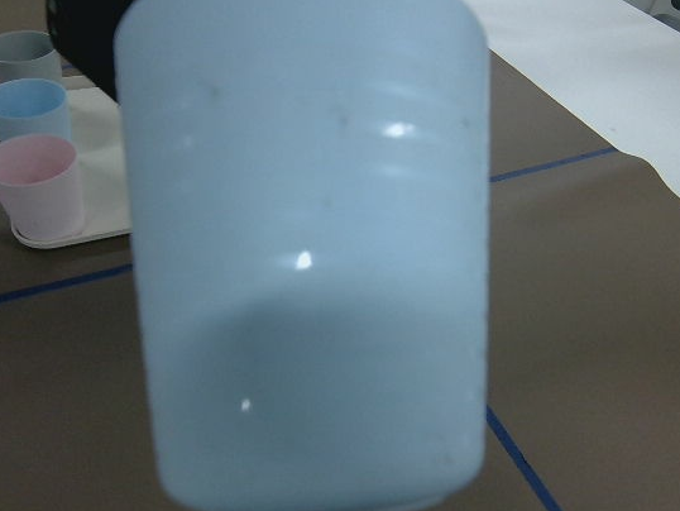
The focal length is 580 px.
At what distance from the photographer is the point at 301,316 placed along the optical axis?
0.370 feet

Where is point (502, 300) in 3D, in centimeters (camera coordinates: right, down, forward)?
(15.8, 4.4, 56.4)

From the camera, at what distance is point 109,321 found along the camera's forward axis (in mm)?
510

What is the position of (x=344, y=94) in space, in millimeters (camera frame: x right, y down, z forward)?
(1, -33, 118)

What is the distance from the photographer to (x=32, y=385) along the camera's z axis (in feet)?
1.51

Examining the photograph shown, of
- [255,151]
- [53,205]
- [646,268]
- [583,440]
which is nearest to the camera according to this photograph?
[255,151]

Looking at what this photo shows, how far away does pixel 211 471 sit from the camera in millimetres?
119

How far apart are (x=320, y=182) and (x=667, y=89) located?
1.25m

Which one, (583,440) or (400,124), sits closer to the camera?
(400,124)

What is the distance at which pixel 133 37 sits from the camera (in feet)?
0.43

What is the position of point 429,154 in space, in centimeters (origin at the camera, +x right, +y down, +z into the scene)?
(1.9, -2.2, 12.6)

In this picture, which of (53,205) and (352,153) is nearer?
(352,153)

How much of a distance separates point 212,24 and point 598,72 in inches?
48.21

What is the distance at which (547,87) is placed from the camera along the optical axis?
43.16 inches

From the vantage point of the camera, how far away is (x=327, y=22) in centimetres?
11.8

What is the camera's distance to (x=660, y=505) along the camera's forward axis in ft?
1.41

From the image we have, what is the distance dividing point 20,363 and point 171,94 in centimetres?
43.1

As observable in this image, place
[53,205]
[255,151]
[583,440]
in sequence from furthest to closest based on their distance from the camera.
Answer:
[53,205]
[583,440]
[255,151]

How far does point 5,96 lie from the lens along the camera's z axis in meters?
0.60

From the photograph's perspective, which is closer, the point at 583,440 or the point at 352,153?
the point at 352,153

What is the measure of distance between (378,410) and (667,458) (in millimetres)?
446

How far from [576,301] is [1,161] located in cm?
55.5

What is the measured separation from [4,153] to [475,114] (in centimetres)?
52.2
